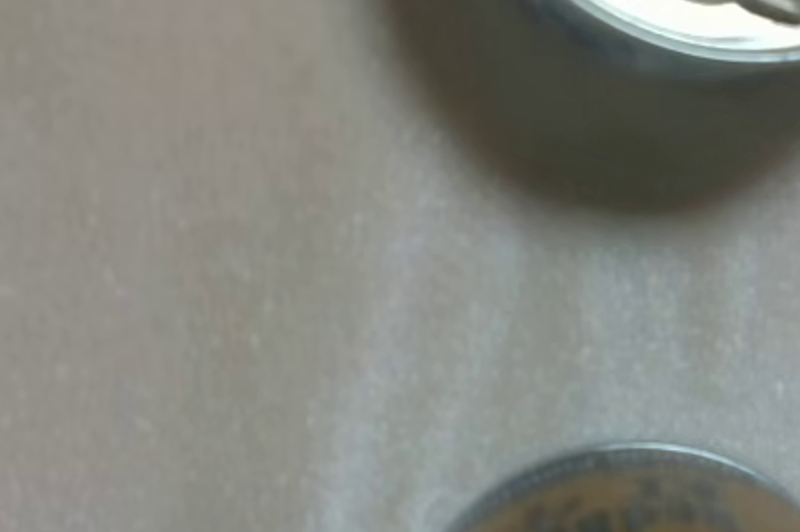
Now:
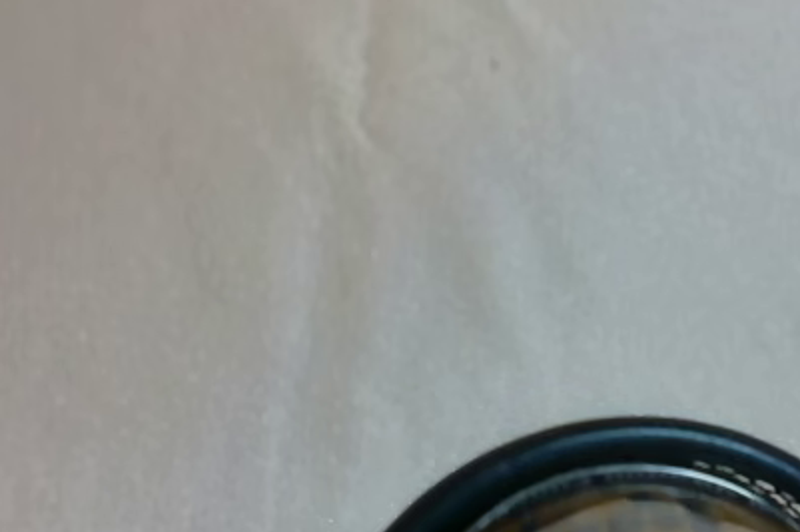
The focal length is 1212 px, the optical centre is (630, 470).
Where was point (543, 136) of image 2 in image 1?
out of view
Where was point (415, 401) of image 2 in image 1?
out of view
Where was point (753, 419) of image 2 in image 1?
out of view
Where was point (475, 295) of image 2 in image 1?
out of view
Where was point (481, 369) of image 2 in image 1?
out of view
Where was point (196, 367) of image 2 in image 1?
out of view
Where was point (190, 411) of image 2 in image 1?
out of view
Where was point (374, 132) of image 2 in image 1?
out of view
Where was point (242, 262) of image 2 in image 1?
out of view
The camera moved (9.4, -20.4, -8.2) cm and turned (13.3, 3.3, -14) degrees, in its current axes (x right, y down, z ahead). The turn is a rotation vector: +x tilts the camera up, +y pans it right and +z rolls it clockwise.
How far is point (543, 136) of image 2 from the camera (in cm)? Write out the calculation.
In image 1: out of view, so can't triangulate
Estimated depth: about 25.1 cm
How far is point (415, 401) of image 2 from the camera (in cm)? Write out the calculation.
In image 1: out of view, so can't triangulate
Estimated depth: about 24.8 cm
